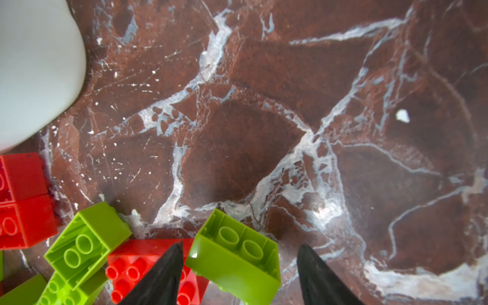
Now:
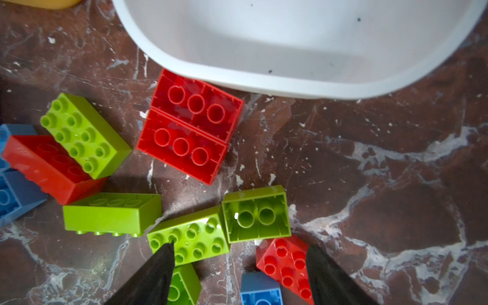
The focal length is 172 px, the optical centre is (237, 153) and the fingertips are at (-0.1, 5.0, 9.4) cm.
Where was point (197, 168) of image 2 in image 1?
[19, 236]
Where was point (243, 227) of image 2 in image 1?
[74, 267]
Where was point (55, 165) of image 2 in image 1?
out of view
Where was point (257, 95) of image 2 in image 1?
[45, 135]
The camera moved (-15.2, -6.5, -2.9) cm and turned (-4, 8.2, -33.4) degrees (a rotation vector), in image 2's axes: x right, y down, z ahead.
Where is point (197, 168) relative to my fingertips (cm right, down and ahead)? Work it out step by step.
In image 1: (19, 236)
Lens distortion: small
Corrected for the turn = (19, 236) rotated by (4, -8.2, 33.4) degrees = (-68, 69)
Parallax in x = -68 − 197 = -265 px
Pixels from centre = -68 − 237 = -305 px
Depth = (focal length × move right − pixels from centre × move ahead) / parallax = (172 × (-15.2) − (-305) × (-2.9)) / (-265) = (-2614.4 − 884.5) / (-265) = -3498.9 / (-265) = 13.2 cm
Right of the camera ≈ -3.0 cm
Down from the camera ≈ 1.0 cm
From the fingertips = (right, down, depth) − fingertips = (-3.0, 1.0, 13.2) − (-0.1, 5.0, 9.4) = (-2.9, -4.0, 3.8) cm
Between the fingers? no
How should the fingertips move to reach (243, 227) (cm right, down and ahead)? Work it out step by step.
In image 1: (74, 267)
Lens distortion: small
Corrected for the turn = (74, 267) rotated by (4, -8.2, 33.4) degrees = (-16, 139)
Parallax in x = -16 − 243 = -259 px
Pixels from centre = -16 − 237 = -253 px
Depth = (focal length × move right − pixels from centre × move ahead) / parallax = (172 × (-15.2) − (-253) × (-2.9)) / (-259) = (-2614.4 − 733.7) / (-259) = -3348.1 / (-259) = 12.9 cm
Right of the camera ≈ 0.4 cm
Down from the camera ≈ 5.2 cm
From the fingertips = (right, down, depth) − fingertips = (0.4, 5.2, 12.9) − (-0.1, 5.0, 9.4) = (0.5, 0.2, 3.5) cm
Between the fingers? no
